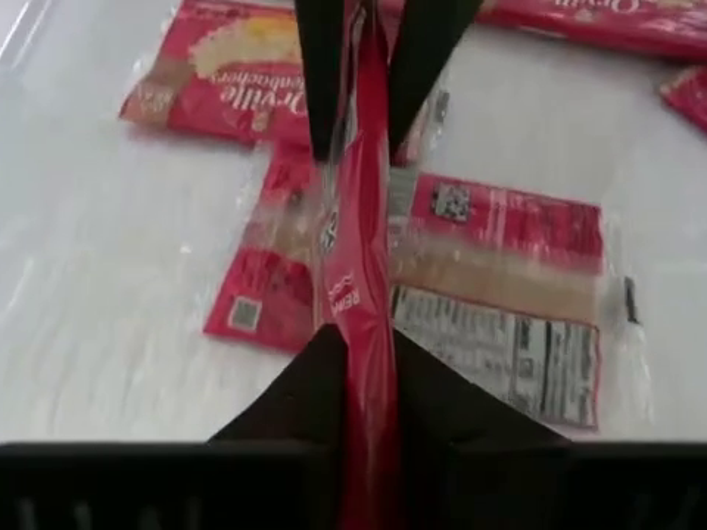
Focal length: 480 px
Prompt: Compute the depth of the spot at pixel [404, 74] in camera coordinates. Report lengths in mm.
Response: 119

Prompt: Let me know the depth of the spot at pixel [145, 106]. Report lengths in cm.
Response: 25.6

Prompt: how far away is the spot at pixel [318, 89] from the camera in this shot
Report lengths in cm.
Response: 11.8

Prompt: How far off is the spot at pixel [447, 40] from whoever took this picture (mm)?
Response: 117

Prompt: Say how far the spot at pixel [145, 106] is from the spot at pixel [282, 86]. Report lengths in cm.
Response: 7.7

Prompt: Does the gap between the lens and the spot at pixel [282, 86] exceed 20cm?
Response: yes

